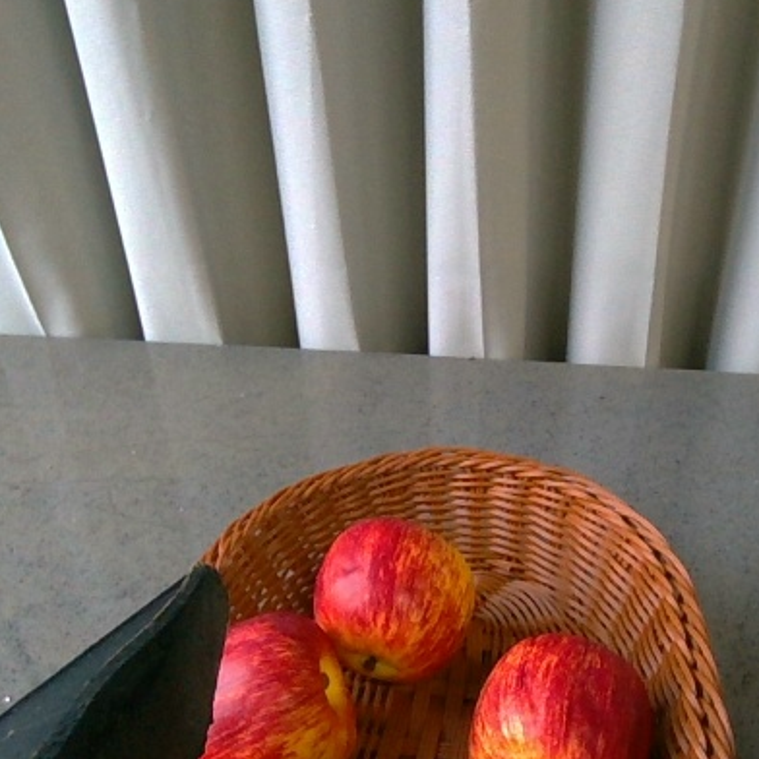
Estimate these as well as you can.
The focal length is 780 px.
sideways offset of the wicker basket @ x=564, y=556 from fingertips	1.8 inches to the right
fingertip move to the apple @ x=560, y=744 (L/R, U/D, F/B)	1.0 inches to the right / 6.4 inches down / 4.0 inches forward
forward distance from fingertips along the gripper's axis to the wicker basket	9.9 inches
